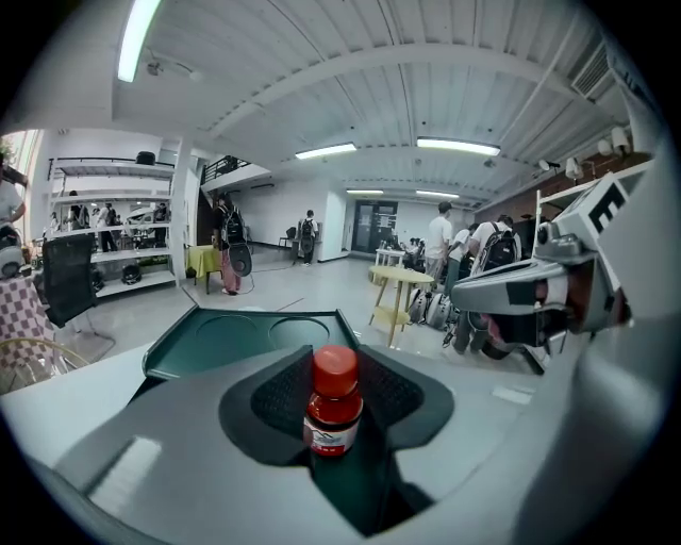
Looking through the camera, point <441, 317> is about one hundred ninety-three centimetres away.
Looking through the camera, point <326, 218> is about five hundred thirteen centimetres away.
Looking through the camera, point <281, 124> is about two hundred thirty centimetres away.
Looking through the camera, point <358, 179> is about five hundred twenty centimetres away.
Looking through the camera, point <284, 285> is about two hundred ninety-six centimetres away.
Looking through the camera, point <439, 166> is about three hundred twenty-five centimetres away.
